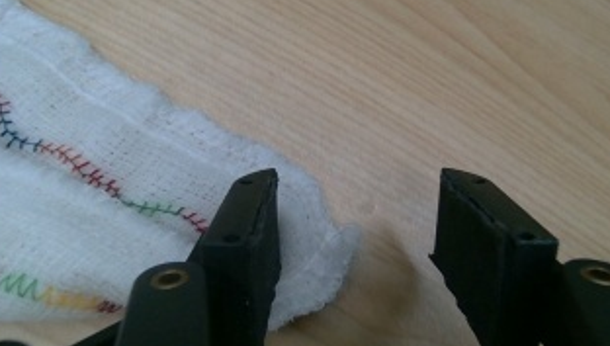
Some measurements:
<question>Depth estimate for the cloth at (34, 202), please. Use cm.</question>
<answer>~8.8 centimetres</answer>
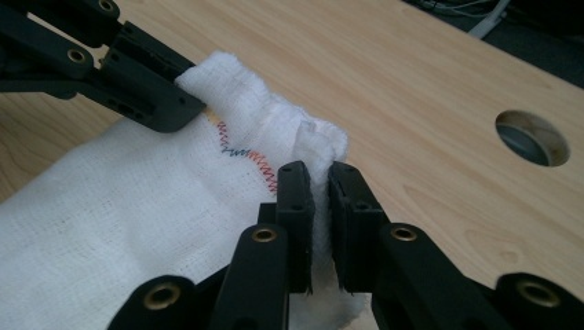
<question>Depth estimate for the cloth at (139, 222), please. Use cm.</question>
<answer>~10.0 centimetres</answer>
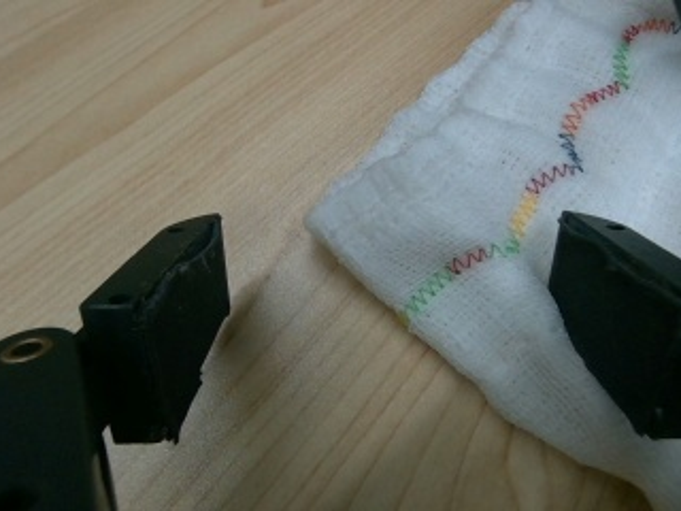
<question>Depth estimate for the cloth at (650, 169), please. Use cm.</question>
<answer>~9.8 centimetres</answer>
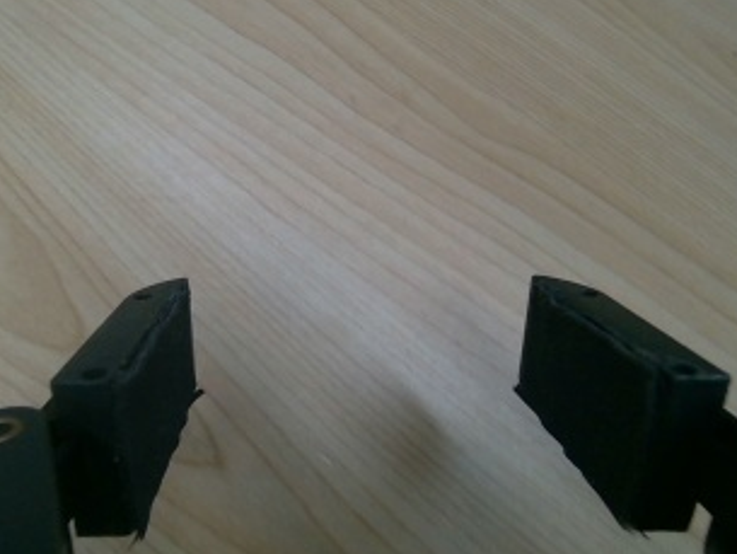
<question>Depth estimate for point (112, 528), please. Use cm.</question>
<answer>~6.4 centimetres</answer>
